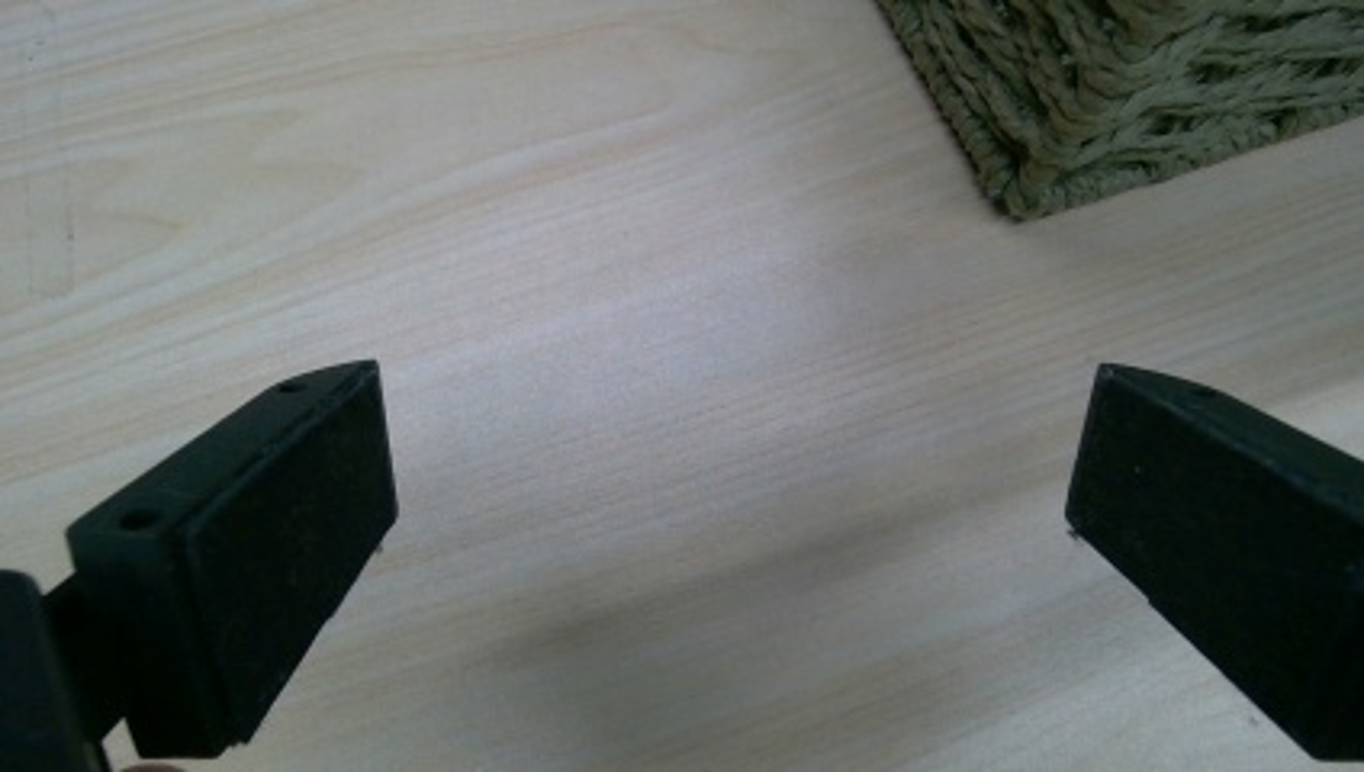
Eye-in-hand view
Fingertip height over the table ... 23 mm
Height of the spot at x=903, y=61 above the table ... 0 mm
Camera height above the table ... 129 mm
